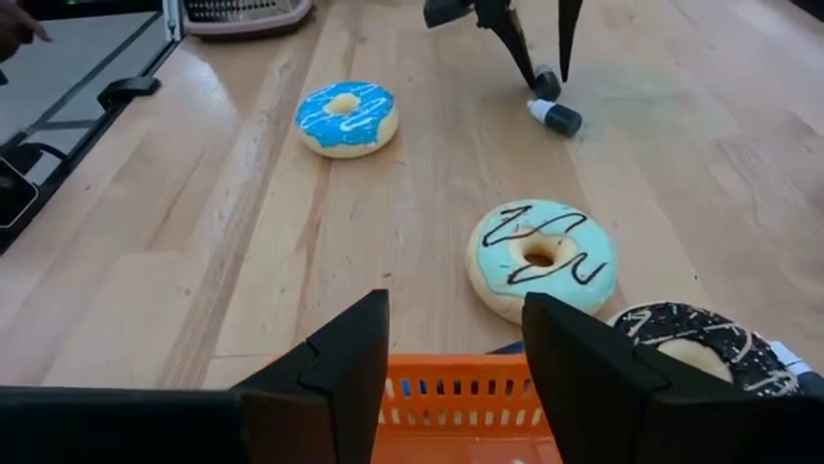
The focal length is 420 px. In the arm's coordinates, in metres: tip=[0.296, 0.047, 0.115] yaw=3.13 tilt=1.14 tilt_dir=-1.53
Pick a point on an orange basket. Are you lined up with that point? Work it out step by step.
Orange basket: at (461, 413)
Spot straight below the gripper: (465, 450)
Offset right in the picture ≈ -0.001 m
Offset up in the picture ≈ 0.009 m
Picture right, in the arm's axes = (cos(yaw), sin(yaw)) = (cos(3.13), sin(3.13)) = (-1.000, 0.012)
Picture up, in the arm's axes = (-sin(yaw), cos(yaw)) = (-0.012, -1.000)
Move = offset right × picture right + offset up × picture up = -0.001 × (-1.000, 0.012) + 0.009 × (-0.012, -1.000) = (0.001, -0.009) m
Target = tip + move = (0.296, 0.047) + (0.001, -0.009) = (0.297, 0.038) m
Length of the move = √(0.001² + (-0.009)²) = 0.009 m
Lined up (within 0.02 m)? 0.009 < 0.02, so yes
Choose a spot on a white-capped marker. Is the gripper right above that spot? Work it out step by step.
White-capped marker: at (554, 115)
Spot straight below the gripper: (465, 450)
Offset right in the picture ≈ 0.091 m
Offset up in the picture ≈ 0.238 m
Picture right, in the arm's axes = (cos(yaw), sin(yaw)) = (cos(3.13), sin(3.13)) = (-1.000, 0.012)
Picture up, in the arm's axes = (-sin(yaw), cos(yaw)) = (-0.012, -1.000)
Move = offset right × picture right + offset up × picture up = 0.091 × (-1.000, 0.012) + 0.238 × (-0.012, -1.000) = (-0.094, -0.237) m
Target = tip + move = (0.296, 0.047) + (-0.094, -0.237) = (0.202, -0.190) m
Length of the move = √((-0.094)² + (-0.237)²) = 0.255 m
Lined up (within 0.02 m)? 0.255 ≥ 0.02, so no
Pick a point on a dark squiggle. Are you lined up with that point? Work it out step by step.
Dark squiggle: at (582, 255)
Spot straight below the gripper: (465, 450)
Offset right in the picture ≈ 0.069 m
Offset up in the picture ≈ 0.085 m
Picture right, in the arm's axes = (cos(yaw), sin(yaw)) = (cos(3.13), sin(3.13)) = (-1.000, 0.012)
Picture up, in the arm's axes = (-sin(yaw), cos(yaw)) = (-0.012, -1.000)
Move = offset right × picture right + offset up × picture up = 0.069 × (-1.000, 0.012) + 0.085 × (-0.012, -1.000) = (-0.070, -0.084) m
Target = tip + move = (0.296, 0.047) + (-0.070, -0.084) = (0.226, -0.037) m
Length of the move = √((-0.070)² + (-0.084)²) = 0.109 m
Lined up (within 0.02 m)? 0.109 ≥ 0.02, so no
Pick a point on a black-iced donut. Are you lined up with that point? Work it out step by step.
Black-iced donut: at (659, 322)
Spot straight below the gripper: (465, 450)
Offset right in the picture ≈ 0.094 m
Offset up in the picture ≈ 0.043 m
Picture right, in the arm's axes = (cos(yaw), sin(yaw)) = (cos(3.13), sin(3.13)) = (-1.000, 0.012)
Picture up, in the arm's axes = (-sin(yaw), cos(yaw)) = (-0.012, -1.000)
Move = offset right × picture right + offset up × picture up = 0.094 × (-1.000, 0.012) + 0.043 × (-0.012, -1.000) = (-0.095, -0.042) m
Target = tip + move = (0.296, 0.047) + (-0.095, -0.042) = (0.201, 0.005) m
Length of the move = √((-0.095)² + (-0.042)²) = 0.104 m
Lined up (within 0.02 m)? 0.104 ≥ 0.02, so no
